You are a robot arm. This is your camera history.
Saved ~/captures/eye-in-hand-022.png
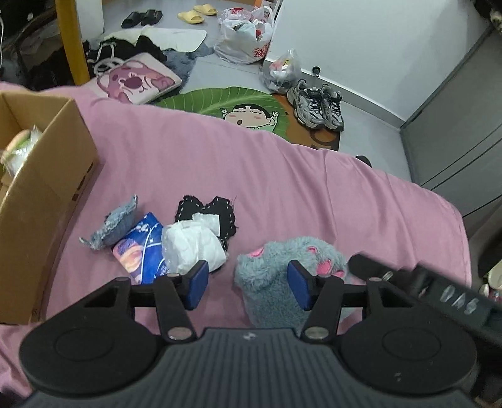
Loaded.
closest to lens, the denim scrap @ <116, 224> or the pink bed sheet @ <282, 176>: The denim scrap.
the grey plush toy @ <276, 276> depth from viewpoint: 159 millimeters.
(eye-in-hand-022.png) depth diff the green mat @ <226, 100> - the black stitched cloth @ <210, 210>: 689 millimeters.
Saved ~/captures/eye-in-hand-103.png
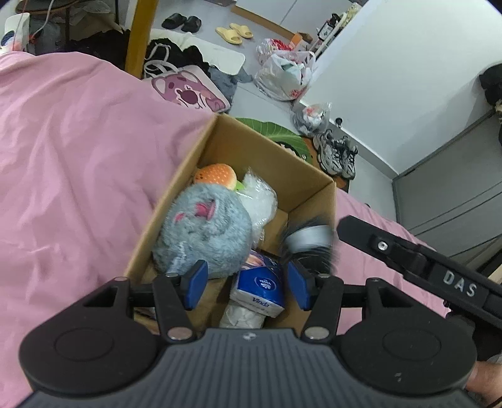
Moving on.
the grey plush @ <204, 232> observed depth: 183 millimeters.
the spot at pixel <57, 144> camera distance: 210 millimeters.
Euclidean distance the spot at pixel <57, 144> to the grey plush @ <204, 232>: 228 millimeters.
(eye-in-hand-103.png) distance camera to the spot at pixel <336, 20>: 936 millimeters.
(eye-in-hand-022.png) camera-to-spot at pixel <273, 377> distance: 42 millimeters.
